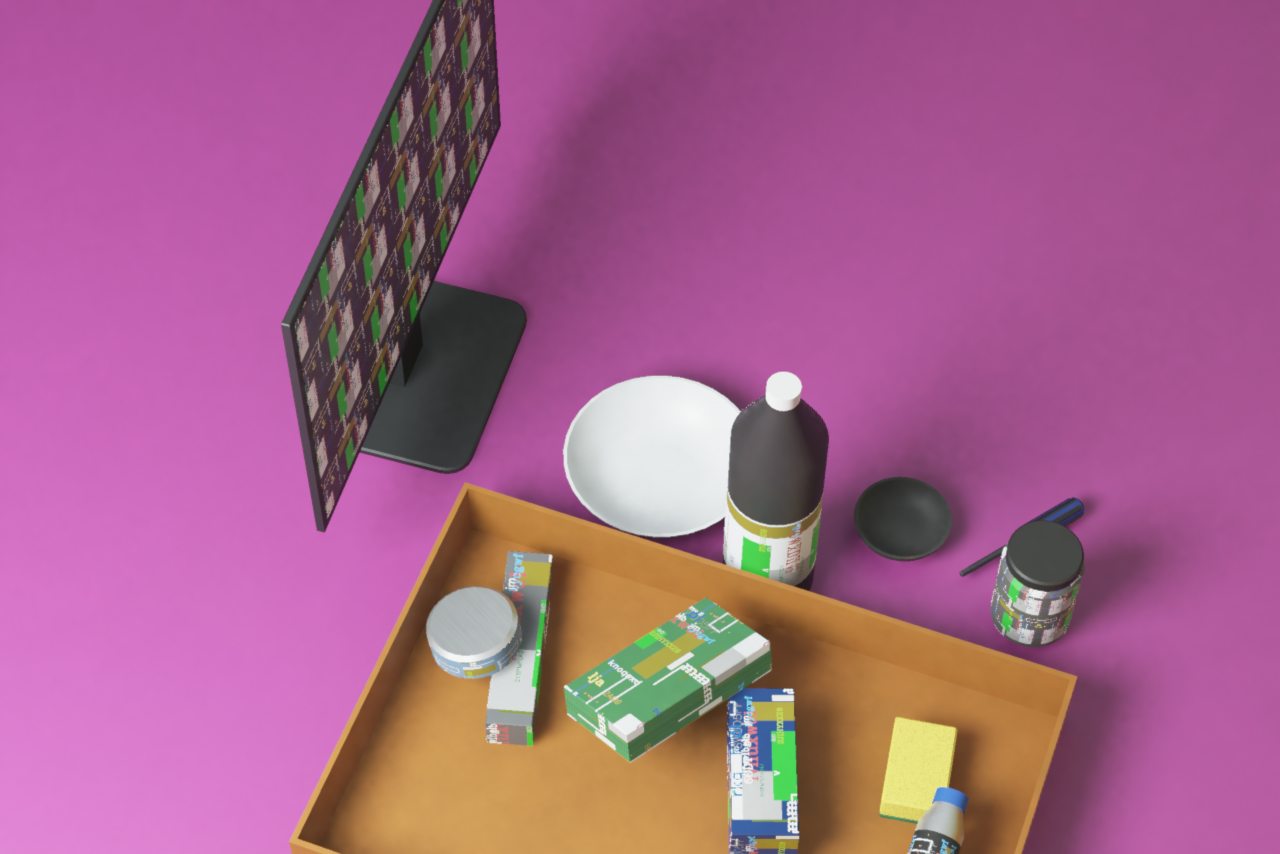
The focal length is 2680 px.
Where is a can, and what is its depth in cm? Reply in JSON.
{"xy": [474, 632], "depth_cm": 244.6}
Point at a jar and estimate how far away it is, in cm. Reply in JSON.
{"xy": [1037, 583], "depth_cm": 243.8}
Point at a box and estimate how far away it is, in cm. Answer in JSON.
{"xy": [762, 772], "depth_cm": 237.5}
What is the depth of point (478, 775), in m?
2.447
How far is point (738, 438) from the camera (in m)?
2.369
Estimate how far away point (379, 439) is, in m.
2.649
